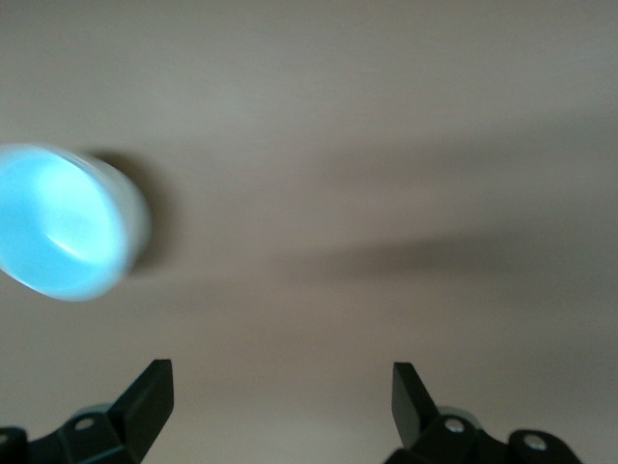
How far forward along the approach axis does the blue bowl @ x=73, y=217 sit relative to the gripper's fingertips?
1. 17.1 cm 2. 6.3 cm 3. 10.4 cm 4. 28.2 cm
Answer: 1
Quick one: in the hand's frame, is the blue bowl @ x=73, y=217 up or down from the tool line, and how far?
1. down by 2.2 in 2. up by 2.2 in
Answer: 2
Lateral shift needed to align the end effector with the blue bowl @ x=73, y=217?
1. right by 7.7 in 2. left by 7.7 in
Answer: 2
